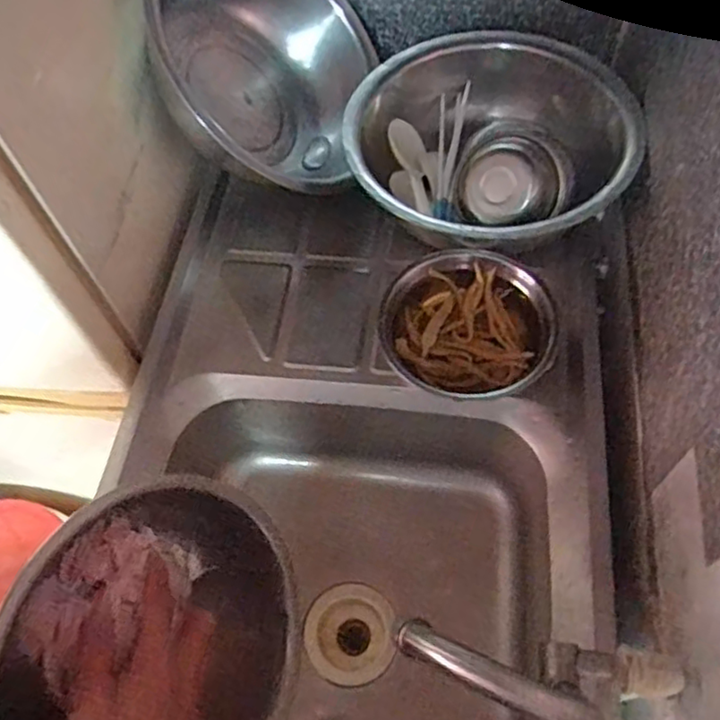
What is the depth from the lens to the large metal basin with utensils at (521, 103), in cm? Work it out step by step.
Edges: (342, 139), (644, 139)
Real size across the view ~ 35.9 cm
Size in the image = 644 - 342 = 302 px
Focal length ~ 640 px
Depth = focal length * real size / size in the image = 640 * 35.9 / 302 = 76.1 cm
